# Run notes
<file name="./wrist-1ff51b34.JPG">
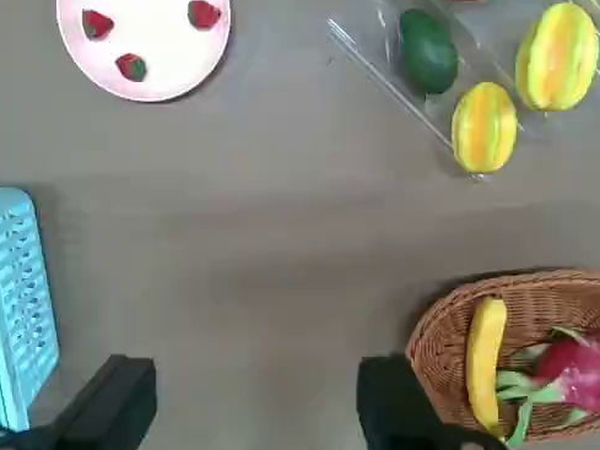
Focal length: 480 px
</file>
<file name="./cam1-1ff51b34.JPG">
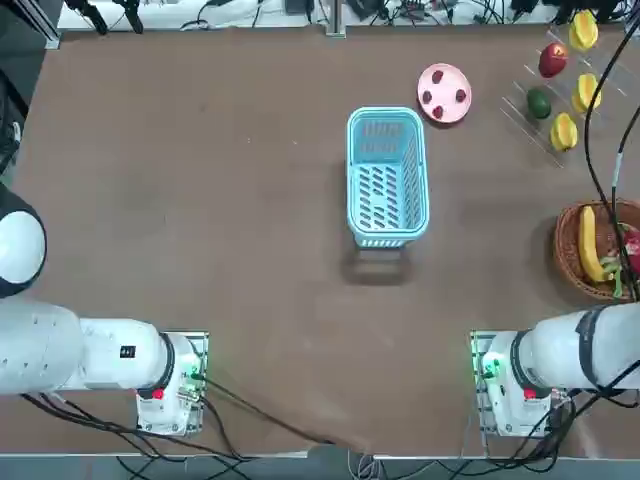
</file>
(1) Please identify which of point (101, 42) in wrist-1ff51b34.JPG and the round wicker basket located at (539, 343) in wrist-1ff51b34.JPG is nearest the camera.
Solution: point (101, 42) in wrist-1ff51b34.JPG
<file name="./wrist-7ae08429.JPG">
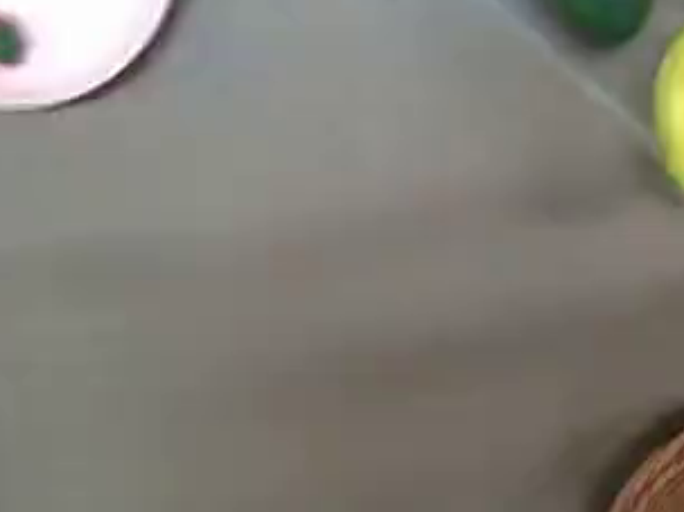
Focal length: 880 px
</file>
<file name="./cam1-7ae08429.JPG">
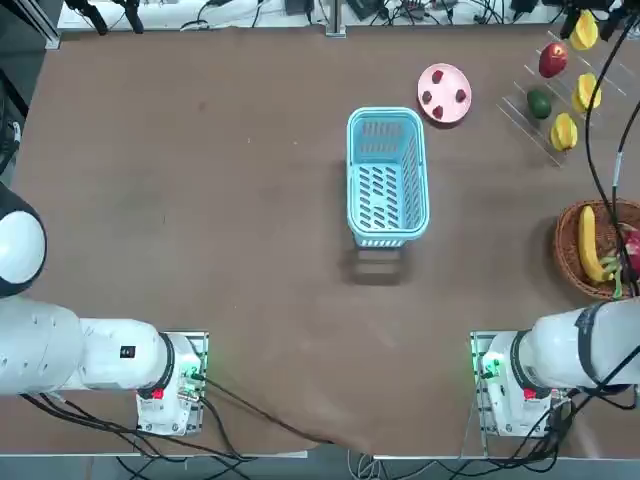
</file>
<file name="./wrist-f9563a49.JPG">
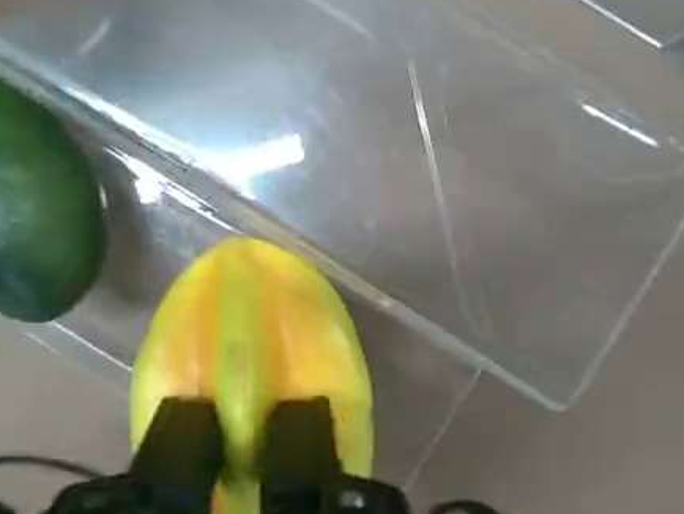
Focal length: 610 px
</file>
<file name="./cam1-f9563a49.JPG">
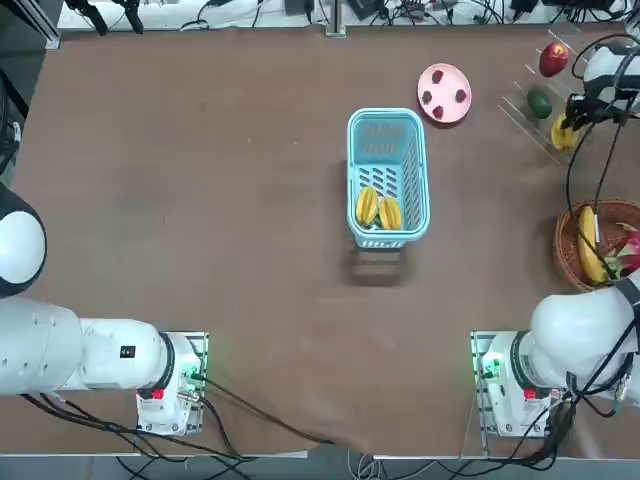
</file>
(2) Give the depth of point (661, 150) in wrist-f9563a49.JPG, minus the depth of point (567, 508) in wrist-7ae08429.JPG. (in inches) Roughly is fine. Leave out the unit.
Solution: -14
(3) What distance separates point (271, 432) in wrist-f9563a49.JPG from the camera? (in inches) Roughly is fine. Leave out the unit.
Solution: 5
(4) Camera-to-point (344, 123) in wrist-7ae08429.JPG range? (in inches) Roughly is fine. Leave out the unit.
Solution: 22
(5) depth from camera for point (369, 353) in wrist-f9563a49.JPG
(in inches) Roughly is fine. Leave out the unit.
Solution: 10
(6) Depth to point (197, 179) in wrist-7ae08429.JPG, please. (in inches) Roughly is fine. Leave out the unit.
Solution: 22
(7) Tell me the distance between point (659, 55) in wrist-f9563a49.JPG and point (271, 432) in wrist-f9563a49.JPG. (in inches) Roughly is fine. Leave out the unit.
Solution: 9
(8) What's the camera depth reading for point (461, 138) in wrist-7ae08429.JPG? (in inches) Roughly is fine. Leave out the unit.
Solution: 22
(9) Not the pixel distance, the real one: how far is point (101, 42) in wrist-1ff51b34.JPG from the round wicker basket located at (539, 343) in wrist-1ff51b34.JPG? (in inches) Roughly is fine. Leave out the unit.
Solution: 28
